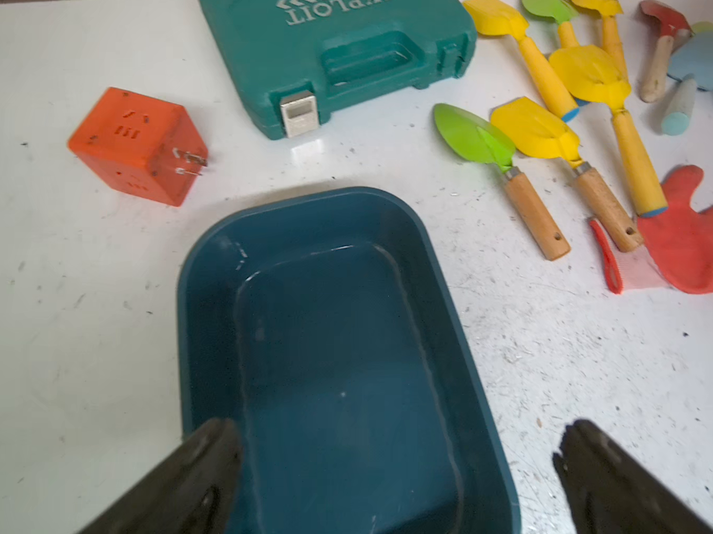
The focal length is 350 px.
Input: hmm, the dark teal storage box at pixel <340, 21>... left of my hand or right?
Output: left
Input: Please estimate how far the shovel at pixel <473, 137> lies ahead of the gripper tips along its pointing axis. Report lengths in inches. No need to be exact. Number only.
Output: 11
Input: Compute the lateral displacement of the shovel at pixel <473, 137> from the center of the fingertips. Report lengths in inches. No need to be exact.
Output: right by 3
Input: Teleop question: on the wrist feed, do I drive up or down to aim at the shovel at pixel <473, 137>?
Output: up
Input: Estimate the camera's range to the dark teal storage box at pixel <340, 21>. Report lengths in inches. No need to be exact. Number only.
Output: 14
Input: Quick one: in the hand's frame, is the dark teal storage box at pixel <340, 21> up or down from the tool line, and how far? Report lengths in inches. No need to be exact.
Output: up by 4
